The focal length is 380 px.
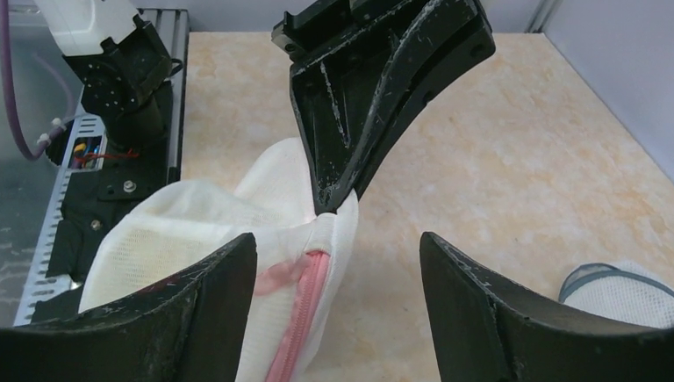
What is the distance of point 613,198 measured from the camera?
20.77 inches

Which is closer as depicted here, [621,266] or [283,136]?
[621,266]

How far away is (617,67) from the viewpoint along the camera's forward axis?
65.4 cm

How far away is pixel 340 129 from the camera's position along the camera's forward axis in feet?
0.629

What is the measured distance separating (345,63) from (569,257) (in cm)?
41.4

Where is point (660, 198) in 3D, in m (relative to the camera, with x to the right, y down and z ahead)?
(0.475, 0.012, 0.536)

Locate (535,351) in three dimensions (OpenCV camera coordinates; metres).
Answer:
(0.032, 0.026, 0.060)

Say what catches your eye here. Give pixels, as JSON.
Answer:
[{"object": "long pink zipper", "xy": [294, 327]}]

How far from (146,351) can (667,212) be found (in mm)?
679

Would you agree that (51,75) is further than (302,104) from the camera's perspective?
Yes

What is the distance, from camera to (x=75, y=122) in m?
0.498

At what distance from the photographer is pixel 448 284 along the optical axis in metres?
0.111

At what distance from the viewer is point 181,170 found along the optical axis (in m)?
0.475

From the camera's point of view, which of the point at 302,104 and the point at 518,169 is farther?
the point at 518,169

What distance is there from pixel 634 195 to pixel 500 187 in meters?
0.209

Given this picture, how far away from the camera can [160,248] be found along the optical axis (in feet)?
0.690

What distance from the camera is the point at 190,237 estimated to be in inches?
8.25

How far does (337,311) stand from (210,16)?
0.583m
